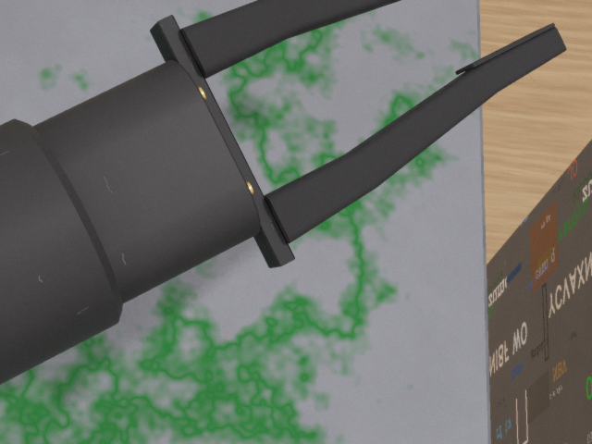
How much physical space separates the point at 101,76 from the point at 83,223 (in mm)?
247

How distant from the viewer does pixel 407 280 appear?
2.471ft

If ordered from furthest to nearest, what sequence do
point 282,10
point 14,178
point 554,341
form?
point 554,341, point 282,10, point 14,178

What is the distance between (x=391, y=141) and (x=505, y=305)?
74.3 centimetres

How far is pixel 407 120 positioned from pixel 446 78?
22.4 centimetres

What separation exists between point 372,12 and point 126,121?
0.916 feet

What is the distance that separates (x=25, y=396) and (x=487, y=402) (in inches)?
7.66

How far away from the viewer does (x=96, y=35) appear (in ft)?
2.52

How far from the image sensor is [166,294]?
2.388 ft

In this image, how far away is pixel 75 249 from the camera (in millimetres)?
523

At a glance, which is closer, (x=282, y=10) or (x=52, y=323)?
(x=52, y=323)

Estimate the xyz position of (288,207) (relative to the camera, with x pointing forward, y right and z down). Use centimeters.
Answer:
(56.4, -0.3, -0.5)

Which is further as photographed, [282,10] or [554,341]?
[554,341]

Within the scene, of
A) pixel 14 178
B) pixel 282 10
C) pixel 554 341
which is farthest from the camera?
pixel 554 341

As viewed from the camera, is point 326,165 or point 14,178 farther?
point 326,165

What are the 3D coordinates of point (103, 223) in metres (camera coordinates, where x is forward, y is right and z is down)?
(0.541, -0.060, 0.000)

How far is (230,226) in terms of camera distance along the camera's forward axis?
1.820ft

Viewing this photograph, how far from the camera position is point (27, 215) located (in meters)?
0.52

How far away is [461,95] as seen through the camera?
1.915 ft

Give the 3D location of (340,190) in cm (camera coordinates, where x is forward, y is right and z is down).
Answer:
(57.0, 1.5, -1.0)

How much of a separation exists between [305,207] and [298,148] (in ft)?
0.67

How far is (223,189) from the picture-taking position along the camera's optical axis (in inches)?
21.70

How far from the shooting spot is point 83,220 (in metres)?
0.52
